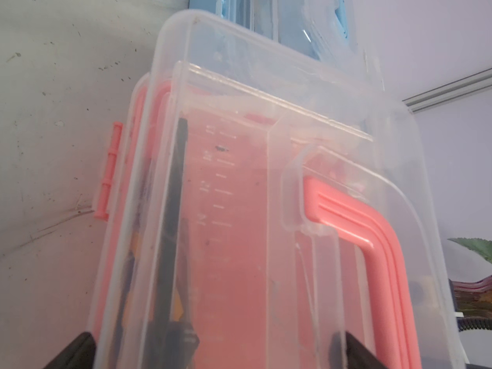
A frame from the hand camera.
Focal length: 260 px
[request] Is the pink handle at x=330, y=208 left or right of the robot hand?
[reply] Right
[request] How much does the wrist need to advance for the fingertips to be even with the pink handle at x=330, y=208?
[reply] 32 mm
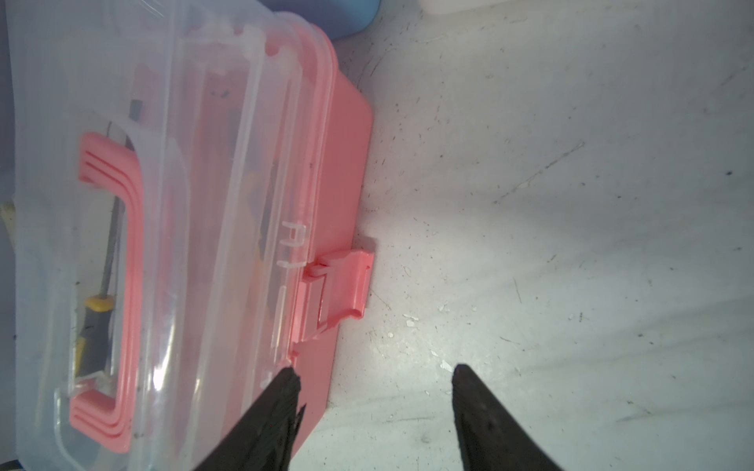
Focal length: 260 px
[request] Is the handle left or right of the robot hand?
[reply] Left
[request] How much does the wrist need to advance for the fingertips to be even with the handle?
[reply] 47 mm
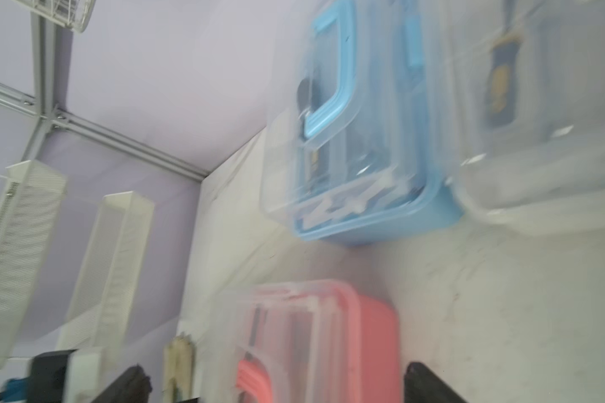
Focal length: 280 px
[request] Is the handle at x=340, y=14 left or right of the robot hand?
[reply] Right
[request] How much does the wrist need to advance for the fingertips to be even with the handle at x=340, y=14?
[reply] 257 mm
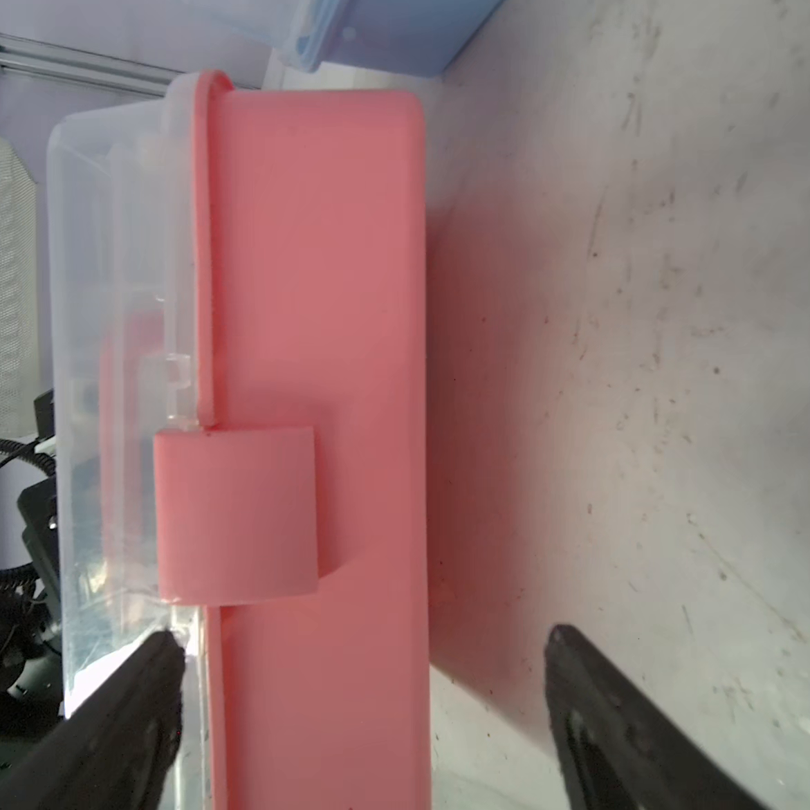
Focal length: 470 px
[request] Is the pink toolbox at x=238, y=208 left or right of the robot hand?
[reply] Left
[request] How much does the wrist need to advance for the fingertips to be even with the pink toolbox?
[reply] 83 mm
